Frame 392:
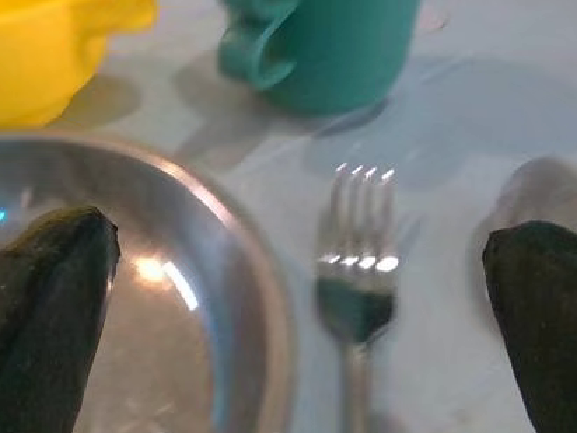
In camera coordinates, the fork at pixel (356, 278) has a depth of 169 mm.
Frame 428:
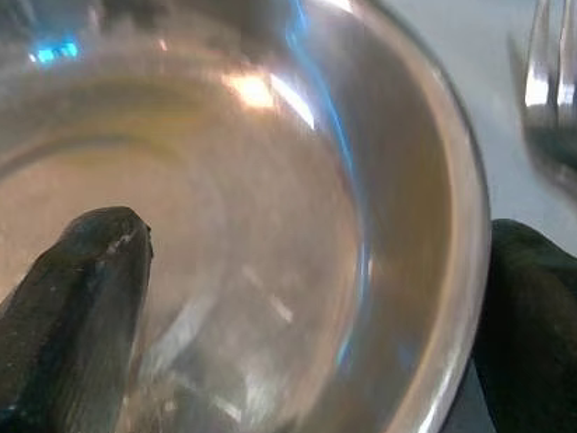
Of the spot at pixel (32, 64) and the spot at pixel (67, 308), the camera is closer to the spot at pixel (67, 308).
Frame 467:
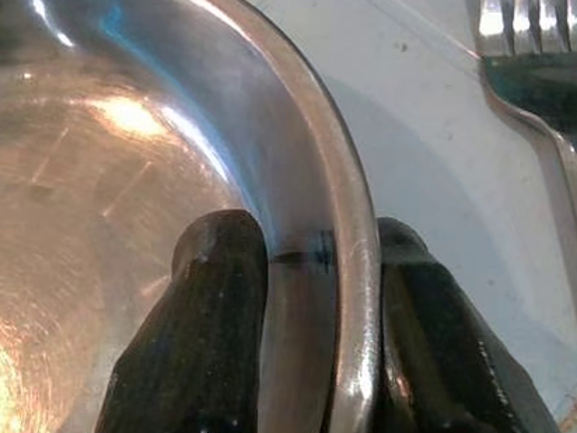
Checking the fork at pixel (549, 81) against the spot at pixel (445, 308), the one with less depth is the spot at pixel (445, 308).
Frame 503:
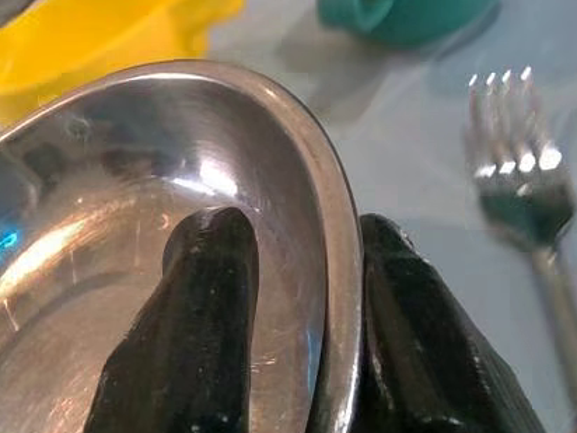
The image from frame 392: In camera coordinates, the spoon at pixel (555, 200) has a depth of 177 mm.
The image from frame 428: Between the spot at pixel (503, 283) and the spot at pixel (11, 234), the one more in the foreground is the spot at pixel (503, 283).
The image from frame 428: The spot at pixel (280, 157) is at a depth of 134 mm.
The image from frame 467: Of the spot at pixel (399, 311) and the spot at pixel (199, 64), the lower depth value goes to the spot at pixel (399, 311).
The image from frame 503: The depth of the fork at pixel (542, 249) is 142 mm.
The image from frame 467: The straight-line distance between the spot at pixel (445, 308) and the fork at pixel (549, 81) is 75 mm.
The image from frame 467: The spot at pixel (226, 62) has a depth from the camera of 115 mm.
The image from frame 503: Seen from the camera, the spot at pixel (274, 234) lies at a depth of 135 mm.
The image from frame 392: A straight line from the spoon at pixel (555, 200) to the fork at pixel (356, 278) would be 65 mm long.
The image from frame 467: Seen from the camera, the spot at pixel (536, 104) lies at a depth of 123 mm.
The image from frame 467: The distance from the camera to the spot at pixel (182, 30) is 119 mm.
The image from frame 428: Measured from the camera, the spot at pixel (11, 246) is 133 mm away.
